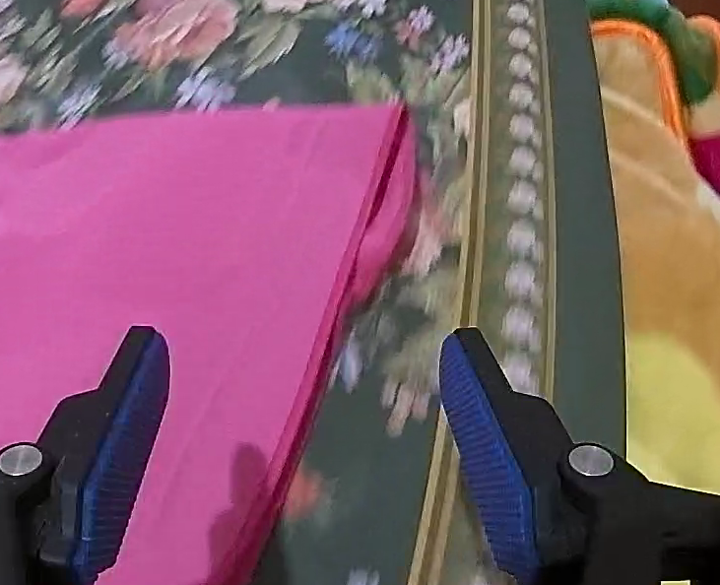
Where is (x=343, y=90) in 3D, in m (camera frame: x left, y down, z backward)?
(0.007, -0.091, -0.264)

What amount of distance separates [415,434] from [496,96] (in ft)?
0.52

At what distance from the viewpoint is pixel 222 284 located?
0.663 feet

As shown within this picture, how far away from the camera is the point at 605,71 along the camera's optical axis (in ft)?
0.91

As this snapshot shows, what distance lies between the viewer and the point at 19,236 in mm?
214

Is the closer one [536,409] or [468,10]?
[536,409]

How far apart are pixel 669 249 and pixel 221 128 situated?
0.19m

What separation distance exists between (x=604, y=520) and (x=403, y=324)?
0.14 m

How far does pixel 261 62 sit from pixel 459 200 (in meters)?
0.12

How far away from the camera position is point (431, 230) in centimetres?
23.4

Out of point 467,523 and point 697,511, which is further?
point 467,523

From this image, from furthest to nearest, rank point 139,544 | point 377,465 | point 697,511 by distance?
point 377,465 > point 139,544 > point 697,511

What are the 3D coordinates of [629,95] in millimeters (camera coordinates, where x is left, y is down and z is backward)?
(-138, -94, -274)

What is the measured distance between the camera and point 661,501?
7.5 centimetres

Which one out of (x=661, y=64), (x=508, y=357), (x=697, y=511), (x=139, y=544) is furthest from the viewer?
(x=661, y=64)

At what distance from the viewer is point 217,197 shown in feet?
0.71

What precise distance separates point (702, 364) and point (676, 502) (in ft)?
0.52

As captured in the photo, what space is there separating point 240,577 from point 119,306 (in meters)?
0.10

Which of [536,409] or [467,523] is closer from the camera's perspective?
[536,409]

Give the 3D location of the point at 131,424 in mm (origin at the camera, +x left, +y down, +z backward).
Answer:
(35, 22, -90)

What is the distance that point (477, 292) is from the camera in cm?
22.1

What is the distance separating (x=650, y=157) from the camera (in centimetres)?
26.1

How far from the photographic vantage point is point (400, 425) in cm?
19.4
